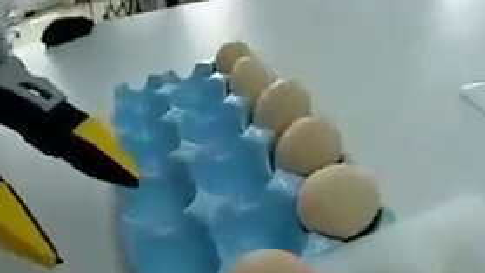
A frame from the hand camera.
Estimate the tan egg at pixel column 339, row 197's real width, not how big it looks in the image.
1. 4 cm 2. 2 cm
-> 1.
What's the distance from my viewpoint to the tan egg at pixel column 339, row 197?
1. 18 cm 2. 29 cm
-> 1.
